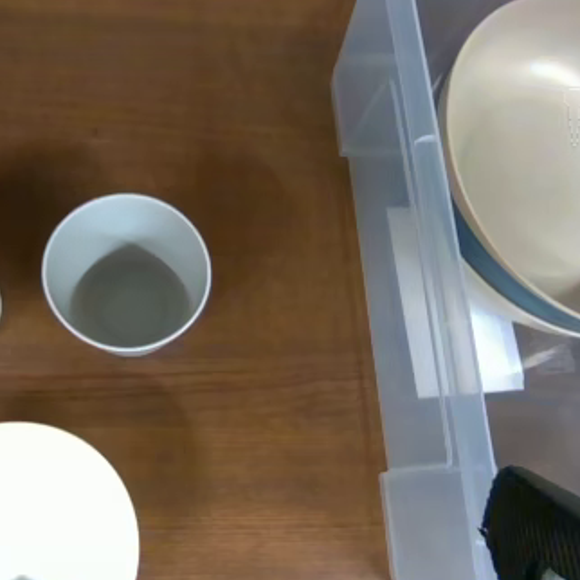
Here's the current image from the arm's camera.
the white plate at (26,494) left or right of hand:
Left.
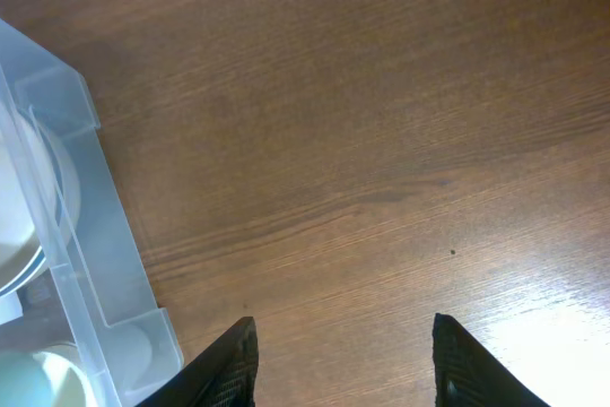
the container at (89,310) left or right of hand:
Left.
